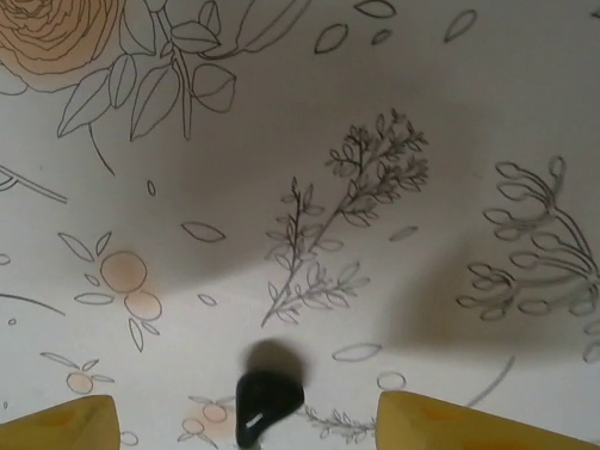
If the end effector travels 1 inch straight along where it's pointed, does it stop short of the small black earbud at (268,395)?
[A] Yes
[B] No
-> [B]
